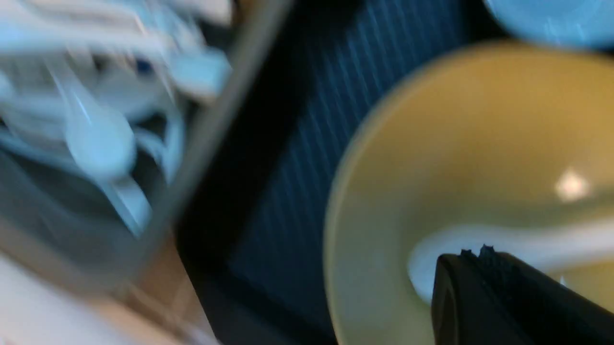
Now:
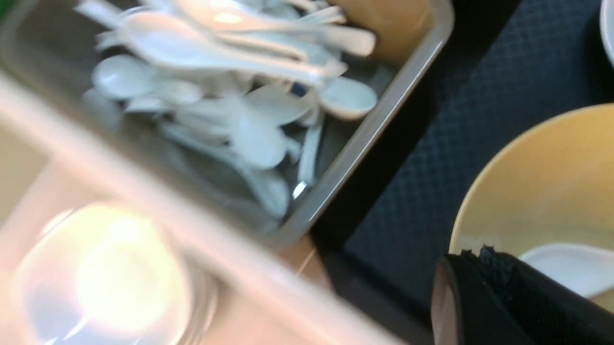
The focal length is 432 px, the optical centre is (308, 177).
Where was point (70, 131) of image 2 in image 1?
out of view
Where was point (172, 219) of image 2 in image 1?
out of view
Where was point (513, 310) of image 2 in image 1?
on the gripper
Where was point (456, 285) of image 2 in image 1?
on the gripper
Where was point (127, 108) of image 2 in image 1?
out of view
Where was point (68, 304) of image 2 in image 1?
out of view
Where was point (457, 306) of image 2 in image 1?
on the gripper
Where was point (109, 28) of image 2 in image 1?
out of view
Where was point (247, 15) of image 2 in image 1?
out of view
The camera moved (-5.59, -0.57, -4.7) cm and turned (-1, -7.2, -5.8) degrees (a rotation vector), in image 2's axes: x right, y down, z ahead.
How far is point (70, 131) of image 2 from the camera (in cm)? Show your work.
Match in image 1: out of view, so can't triangulate
Depth ≈ 26.7 cm
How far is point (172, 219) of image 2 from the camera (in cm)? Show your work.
Match in image 1: out of view, so can't triangulate
Depth ≈ 24.9 cm
